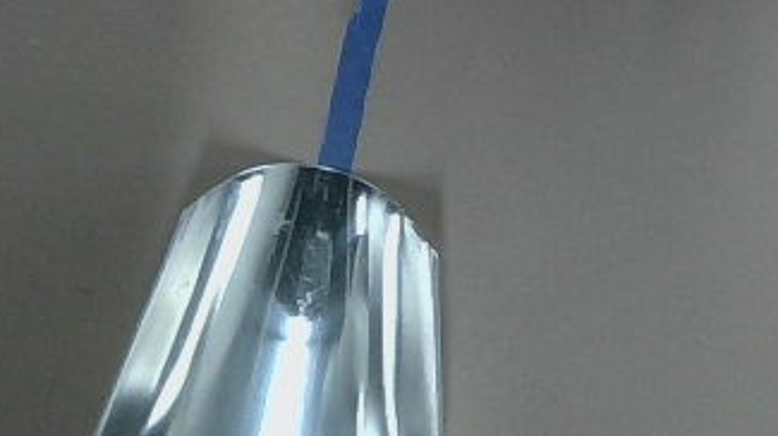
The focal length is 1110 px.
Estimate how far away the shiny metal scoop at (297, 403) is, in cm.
30.2
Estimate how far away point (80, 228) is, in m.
0.316
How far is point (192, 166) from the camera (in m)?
0.316
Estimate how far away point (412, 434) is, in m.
0.306
